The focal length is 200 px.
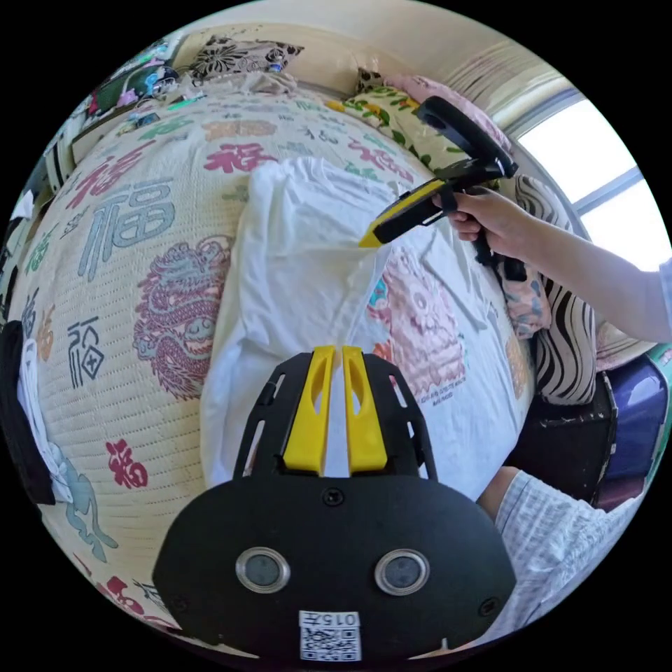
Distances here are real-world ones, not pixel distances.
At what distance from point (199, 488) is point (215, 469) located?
29 millimetres

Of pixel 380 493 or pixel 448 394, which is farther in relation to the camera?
pixel 448 394

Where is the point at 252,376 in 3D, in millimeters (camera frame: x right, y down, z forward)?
(-71, 28, 152)

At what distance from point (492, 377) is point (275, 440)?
1.296ft

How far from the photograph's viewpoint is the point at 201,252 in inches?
6.00

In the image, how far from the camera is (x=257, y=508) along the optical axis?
41 mm

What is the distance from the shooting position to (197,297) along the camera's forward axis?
5.64 inches

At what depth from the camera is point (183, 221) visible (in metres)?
0.149

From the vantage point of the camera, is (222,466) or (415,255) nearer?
(222,466)

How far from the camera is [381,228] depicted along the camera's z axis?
0.602ft

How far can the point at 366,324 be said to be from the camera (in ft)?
0.679

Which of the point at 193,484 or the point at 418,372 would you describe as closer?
the point at 193,484

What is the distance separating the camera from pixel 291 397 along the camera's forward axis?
85 millimetres

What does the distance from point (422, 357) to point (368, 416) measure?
0.179 metres

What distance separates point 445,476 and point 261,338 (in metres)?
0.275

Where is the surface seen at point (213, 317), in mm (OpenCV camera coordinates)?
(-106, -22, 147)

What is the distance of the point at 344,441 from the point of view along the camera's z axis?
6.51 inches

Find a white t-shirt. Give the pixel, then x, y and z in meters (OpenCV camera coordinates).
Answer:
(295, 281), at (-0.043, -0.062, 0.190)

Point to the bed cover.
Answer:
[140, 208]
